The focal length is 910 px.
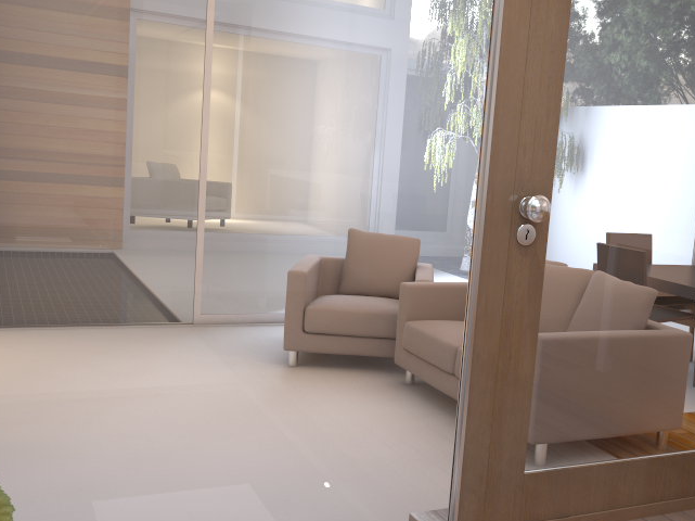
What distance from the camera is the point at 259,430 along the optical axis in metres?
2.33

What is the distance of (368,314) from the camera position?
93.7 inches

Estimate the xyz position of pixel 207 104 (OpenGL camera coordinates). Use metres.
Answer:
(-0.30, 0.34, -2.19)

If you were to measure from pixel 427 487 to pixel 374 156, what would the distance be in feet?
2.98

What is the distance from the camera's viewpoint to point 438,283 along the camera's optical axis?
7.97 ft

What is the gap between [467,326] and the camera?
97.3 inches

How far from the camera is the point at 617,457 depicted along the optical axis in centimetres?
271

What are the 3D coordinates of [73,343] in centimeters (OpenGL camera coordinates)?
(-56, -18, -218)

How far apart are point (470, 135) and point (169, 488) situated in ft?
3.67

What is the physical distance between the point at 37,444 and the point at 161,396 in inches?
10.1

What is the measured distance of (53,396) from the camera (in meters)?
2.18

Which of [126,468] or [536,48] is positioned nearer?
[126,468]

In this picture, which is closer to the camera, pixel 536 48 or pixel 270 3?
pixel 270 3

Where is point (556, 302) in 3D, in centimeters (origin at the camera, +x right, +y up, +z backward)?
(59, -12, -256)

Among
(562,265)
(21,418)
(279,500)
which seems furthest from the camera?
(562,265)

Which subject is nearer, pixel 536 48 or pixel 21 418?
pixel 21 418

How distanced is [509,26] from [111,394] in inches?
50.9

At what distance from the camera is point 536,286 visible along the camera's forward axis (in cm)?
252

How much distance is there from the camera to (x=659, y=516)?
2.77 meters

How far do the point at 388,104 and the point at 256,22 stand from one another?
35cm

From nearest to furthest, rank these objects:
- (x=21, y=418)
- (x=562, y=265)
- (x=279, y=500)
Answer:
1. (x=21, y=418)
2. (x=279, y=500)
3. (x=562, y=265)

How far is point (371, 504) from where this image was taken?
245 cm

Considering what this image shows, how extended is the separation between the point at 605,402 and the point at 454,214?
0.78 m
